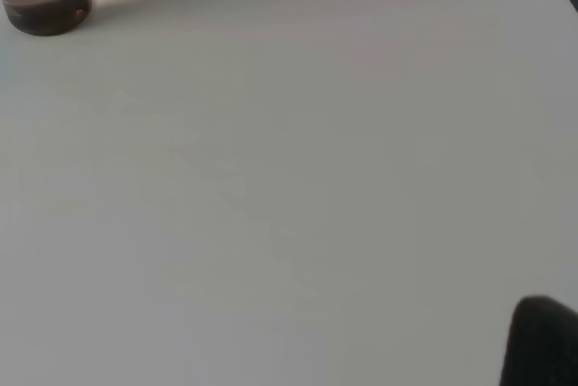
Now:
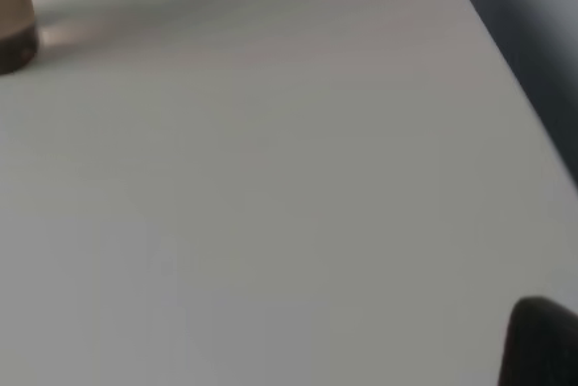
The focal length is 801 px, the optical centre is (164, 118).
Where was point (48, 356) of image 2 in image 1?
[104, 307]
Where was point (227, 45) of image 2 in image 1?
[282, 3]
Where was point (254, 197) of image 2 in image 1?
[309, 154]
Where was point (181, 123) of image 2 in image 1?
[235, 81]
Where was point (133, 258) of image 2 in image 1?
[188, 213]
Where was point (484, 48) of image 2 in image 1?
[552, 2]
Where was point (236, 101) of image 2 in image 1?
[291, 58]
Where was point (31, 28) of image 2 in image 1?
out of view
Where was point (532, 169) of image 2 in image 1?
out of view
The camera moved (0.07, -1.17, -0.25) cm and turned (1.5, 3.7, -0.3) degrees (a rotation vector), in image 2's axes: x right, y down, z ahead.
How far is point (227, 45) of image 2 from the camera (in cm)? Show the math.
Match in image 1: (282, 3)
Lens distortion: small
Corrected for the turn = (282, 3) rotated by (-1.5, -3.7, 0.3) degrees = (230, 26)
Disparity in y = 26 − 45 = -19 px
Pixels from centre = 26 − 118 = -92 px
Depth = (focal length × move down − pixels from centre × move ahead) ÷ disparity = (801 × (-1.17) − (-92) × (-0.25)) ÷ (-19) = (-937.17 − 23) ÷ (-19) = -960.17 ÷ (-19) = 50.5 cm
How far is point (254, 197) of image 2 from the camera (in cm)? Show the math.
Match in image 1: (309, 154)
Lens distortion: small
Corrected for the turn = (309, 154) rotated by (-1.5, -3.7, 0.3) degrees = (256, 175)
Disparity in y = 175 − 197 = -22 px
Pixels from centre = 175 − 118 = 57 px
Depth = (focal length × move down − pixels from centre × move ahead) ÷ disparity = (801 × (-1.17) − 57 × (-0.25)) ÷ (-22) = (-937.17 − (-14.25)) ÷ (-22) = -922.92 ÷ (-22) = 42.0 cm
